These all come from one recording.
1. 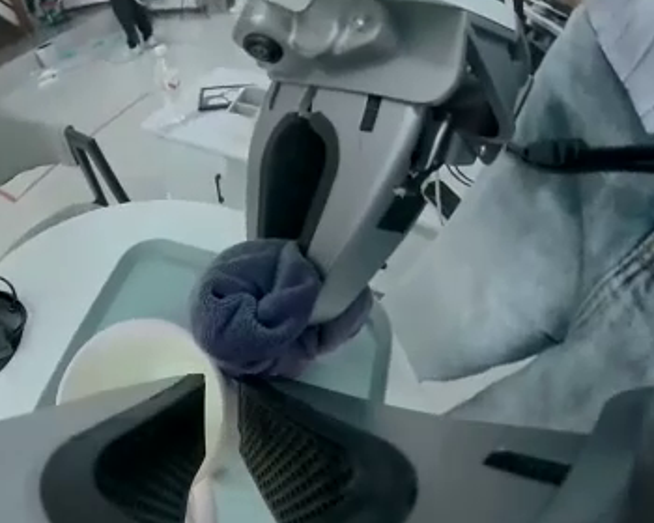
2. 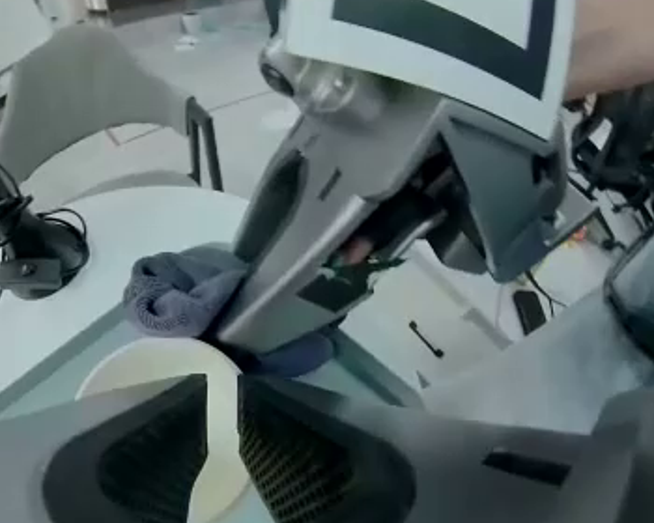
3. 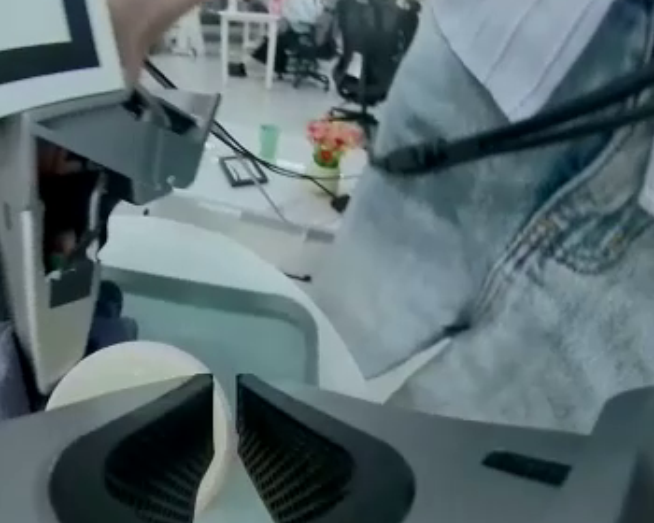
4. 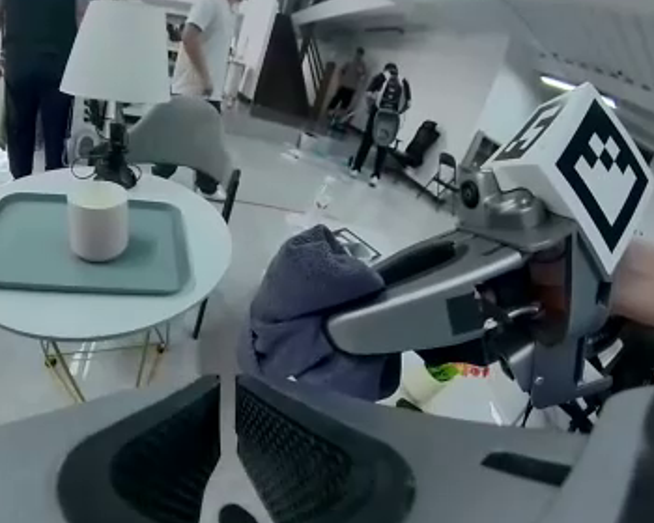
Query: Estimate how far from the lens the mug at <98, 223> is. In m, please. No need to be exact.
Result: 0.26 m
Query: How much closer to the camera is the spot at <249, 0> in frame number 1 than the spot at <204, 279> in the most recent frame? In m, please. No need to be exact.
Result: 0.29 m
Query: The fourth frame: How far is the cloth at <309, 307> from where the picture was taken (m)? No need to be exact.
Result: 0.16 m
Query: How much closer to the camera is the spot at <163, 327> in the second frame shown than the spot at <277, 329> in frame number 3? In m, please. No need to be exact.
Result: 0.13 m
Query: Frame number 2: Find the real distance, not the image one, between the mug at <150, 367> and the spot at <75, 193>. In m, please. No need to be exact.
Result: 1.44 m
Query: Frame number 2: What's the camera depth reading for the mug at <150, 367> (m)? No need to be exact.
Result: 0.10 m
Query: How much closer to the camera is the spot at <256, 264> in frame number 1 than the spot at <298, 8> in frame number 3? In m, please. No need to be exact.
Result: 2.54 m
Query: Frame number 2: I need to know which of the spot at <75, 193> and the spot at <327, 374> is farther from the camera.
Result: the spot at <75, 193>
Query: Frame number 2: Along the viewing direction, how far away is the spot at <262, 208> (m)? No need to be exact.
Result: 0.14 m
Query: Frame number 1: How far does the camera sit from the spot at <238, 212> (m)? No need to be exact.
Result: 0.27 m
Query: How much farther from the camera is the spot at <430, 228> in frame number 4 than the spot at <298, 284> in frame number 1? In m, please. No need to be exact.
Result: 3.42 m
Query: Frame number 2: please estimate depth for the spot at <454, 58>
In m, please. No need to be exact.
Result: 0.06 m
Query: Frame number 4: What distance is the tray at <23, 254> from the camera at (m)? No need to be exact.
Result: 0.23 m
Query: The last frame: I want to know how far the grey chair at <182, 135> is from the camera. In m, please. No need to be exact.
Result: 0.87 m
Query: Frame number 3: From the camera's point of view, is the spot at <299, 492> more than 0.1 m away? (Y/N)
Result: N
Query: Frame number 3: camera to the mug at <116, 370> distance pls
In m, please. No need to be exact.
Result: 0.09 m
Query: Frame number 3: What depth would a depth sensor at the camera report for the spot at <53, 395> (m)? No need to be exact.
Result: 0.09 m
